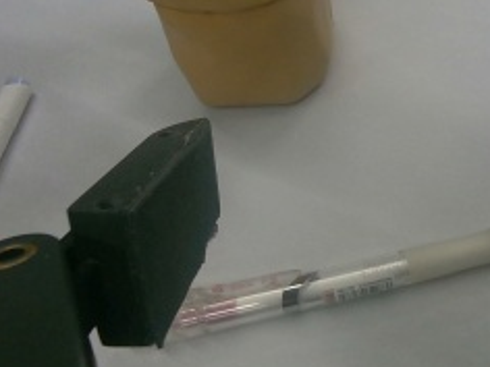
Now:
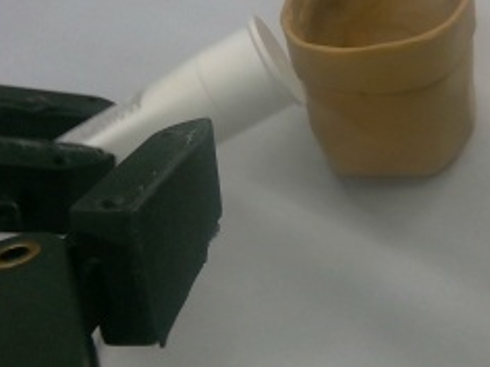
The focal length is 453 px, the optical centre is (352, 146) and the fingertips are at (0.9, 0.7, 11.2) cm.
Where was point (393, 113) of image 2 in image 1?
[240, 33]
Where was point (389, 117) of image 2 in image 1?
[237, 38]
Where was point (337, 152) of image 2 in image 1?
[198, 79]
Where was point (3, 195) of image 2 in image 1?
out of view
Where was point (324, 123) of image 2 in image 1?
[182, 50]
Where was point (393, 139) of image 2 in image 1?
[246, 63]
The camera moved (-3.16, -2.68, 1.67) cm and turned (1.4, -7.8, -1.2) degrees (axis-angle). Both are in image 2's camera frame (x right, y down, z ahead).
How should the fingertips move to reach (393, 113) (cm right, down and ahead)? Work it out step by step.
In image 1: (240, 33)
Lens distortion: small
Corrected for the turn = (240, 33) rotated by (-1.4, 7.8, 1.2) degrees = (306, 46)
Shift in x = 306 - 393 = -87 px
Pixels from centre = 306 - 352 = -46 px
Depth = (focal length * move right - pixels from centre * move ahead) / shift = (453 * (-3.16) - (-46) * 1.67) / (-87) = (-1431.48 - (-76.82)) / (-87) = -1354.66 / (-87) = 15.6 cm
Right of the camera = (x - centre x) * depth / focal length = (393 - 352) * 15.6 / 453 = 1.4 cm
Down from the camera = (y - centre y) * depth / focal length = (113 - 146) * 15.6 / 453 = -1.1 cm
Offset = (right, down, depth) - fingertips = (1.4, -1.1, 15.6) - (0.9, 0.7, 11.2) = (0.5, -1.8, 4.4) cm
If I closed now, would that point be between the fingertips? no
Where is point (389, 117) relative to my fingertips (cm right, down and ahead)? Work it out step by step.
In image 1: (237, 38)
Lens distortion: small
Corrected for the turn = (237, 38) rotated by (-1.4, 7.8, 1.2) degrees = (303, 50)
Shift in x = 303 - 389 = -86 px
Pixels from centre = 303 - 352 = -49 px
Depth = (focal length * move right - pixels from centre * move ahead) / shift = (453 * (-3.16) - (-49) * 1.67) / (-86) = (-1431.48 - (-81.83)) / (-86) = -1349.65 / (-86) = 15.7 cm
Right of the camera = (x - centre x) * depth / focal length = (389 - 352) * 15.7 / 453 = 1.3 cm
Down from the camera = (y - centre y) * depth / focal length = (117 - 146) * 15.7 / 453 = -1.0 cm
Offset = (right, down, depth) - fingertips = (1.3, -1.0, 15.7) - (0.9, 0.7, 11.2) = (0.4, -1.7, 4.5) cm
If I closed now, would that point be between the fingertips? no
